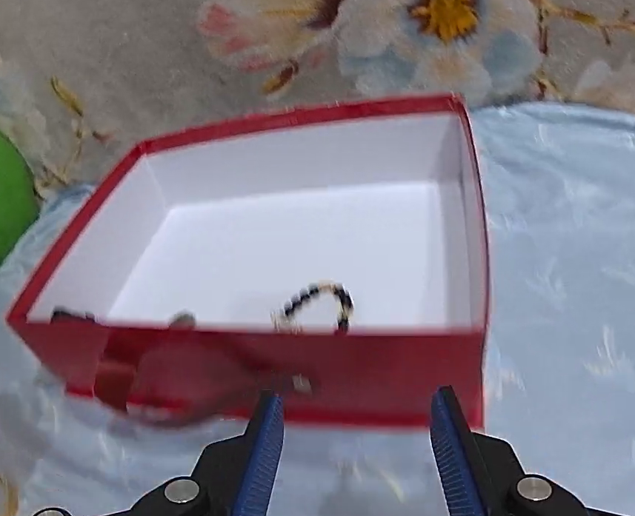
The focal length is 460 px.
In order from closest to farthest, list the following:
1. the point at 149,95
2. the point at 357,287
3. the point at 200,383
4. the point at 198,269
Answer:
1. the point at 200,383
2. the point at 357,287
3. the point at 198,269
4. the point at 149,95

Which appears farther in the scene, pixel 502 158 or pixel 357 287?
pixel 502 158

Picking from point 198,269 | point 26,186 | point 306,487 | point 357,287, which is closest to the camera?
point 306,487

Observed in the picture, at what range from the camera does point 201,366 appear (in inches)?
9.93

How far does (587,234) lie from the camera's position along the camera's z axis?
13.73 inches

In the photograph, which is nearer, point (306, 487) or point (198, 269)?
point (306, 487)

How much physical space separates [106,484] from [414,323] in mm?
241

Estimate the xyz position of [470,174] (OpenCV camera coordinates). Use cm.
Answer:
(10.6, -6.0, 30.7)

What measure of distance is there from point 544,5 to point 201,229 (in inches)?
16.51

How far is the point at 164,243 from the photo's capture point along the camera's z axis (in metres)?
0.456

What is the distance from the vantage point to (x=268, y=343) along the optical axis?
0.222 m

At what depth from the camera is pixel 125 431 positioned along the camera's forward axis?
0.293 m

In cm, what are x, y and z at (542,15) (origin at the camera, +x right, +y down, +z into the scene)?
(22.4, -25.6, 38.5)

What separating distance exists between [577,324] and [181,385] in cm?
27.2

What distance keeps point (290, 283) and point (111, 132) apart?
1.238 ft

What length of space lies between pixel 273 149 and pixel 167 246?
5.66 inches

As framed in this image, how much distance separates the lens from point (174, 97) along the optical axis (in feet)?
1.719

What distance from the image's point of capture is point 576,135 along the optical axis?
0.412 metres

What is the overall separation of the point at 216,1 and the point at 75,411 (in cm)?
40.8

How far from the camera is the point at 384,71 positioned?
47.3 cm

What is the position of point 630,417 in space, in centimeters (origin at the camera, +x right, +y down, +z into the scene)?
(18.9, 9.5, 21.9)

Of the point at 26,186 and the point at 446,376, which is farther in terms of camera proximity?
the point at 26,186

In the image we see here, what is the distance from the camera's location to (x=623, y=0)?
1.104 feet
